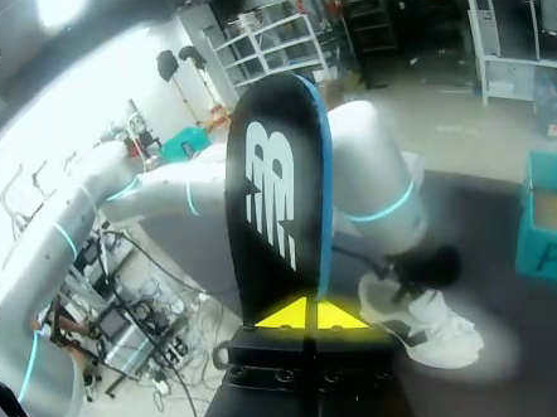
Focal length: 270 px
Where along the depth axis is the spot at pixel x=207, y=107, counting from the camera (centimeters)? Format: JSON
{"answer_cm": 452.5}
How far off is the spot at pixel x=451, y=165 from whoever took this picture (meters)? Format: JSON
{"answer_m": 1.757}
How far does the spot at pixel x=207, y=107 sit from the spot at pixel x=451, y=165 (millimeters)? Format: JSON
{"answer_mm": 4142}
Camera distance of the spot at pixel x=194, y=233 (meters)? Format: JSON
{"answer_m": 1.127}
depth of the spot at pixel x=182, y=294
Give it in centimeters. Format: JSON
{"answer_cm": 201.8}
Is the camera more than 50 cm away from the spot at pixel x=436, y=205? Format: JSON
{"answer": true}
